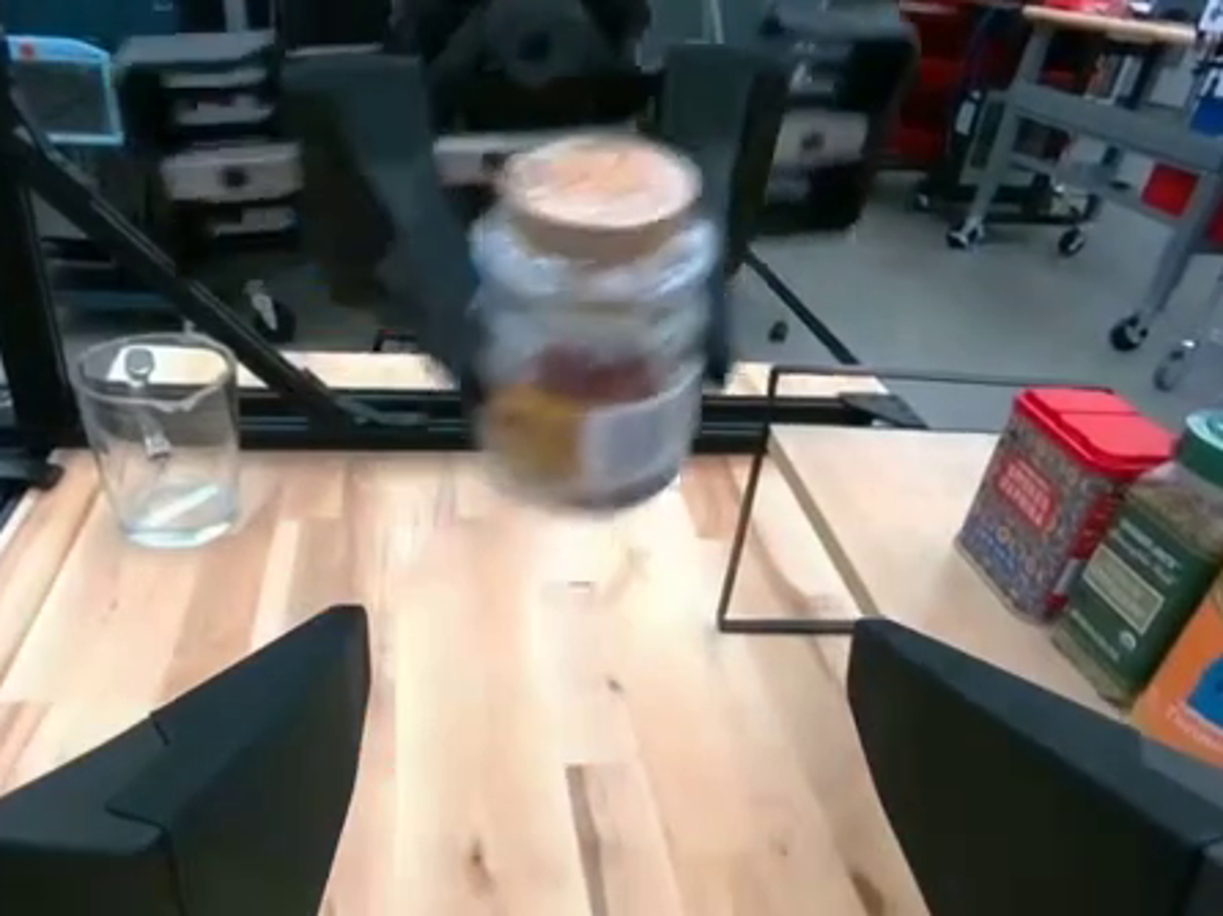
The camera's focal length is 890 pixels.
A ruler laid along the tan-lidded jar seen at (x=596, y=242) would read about 64 mm.
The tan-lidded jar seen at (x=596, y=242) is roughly 37 mm across.
